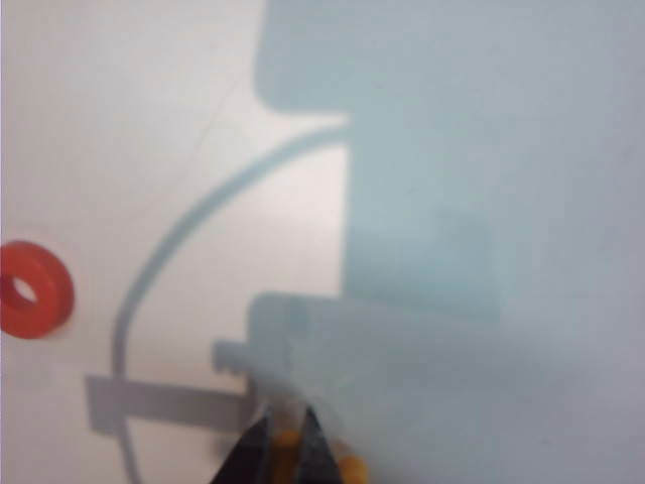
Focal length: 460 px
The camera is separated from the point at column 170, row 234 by 10.7 cm.
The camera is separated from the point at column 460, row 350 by 10.0 cm.
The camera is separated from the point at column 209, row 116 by 9.9 cm.
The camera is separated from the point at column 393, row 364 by 10.4 cm.
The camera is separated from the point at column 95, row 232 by 11.1 cm.
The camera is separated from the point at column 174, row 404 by 11.9 cm.
